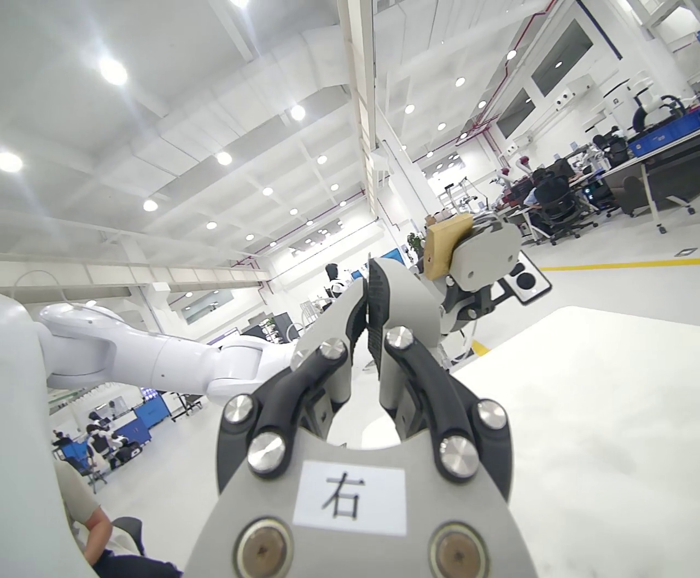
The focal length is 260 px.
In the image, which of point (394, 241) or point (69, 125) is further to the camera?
point (394, 241)

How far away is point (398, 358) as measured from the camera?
92 millimetres

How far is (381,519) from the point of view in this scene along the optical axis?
0.051 m

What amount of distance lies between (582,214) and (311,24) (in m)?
4.504

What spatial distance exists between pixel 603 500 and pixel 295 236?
7061 mm

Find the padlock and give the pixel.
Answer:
[447, 247]

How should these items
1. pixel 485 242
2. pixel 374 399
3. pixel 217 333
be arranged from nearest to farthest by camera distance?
pixel 485 242
pixel 374 399
pixel 217 333

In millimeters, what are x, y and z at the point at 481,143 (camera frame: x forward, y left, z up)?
(6613, -3402, 3345)

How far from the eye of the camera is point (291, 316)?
22.493 ft

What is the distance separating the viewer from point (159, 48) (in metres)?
2.354

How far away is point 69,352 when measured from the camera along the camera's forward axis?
36.8 cm

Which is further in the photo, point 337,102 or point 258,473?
point 337,102

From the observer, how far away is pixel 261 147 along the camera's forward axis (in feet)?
14.519

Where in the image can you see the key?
(368, 261)

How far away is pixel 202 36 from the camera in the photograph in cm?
246.7

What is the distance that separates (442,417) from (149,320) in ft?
21.175

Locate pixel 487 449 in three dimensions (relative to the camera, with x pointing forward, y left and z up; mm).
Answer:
(67, -37, -47)

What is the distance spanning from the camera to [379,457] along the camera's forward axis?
6.3 centimetres

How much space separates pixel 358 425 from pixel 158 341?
214.4 centimetres
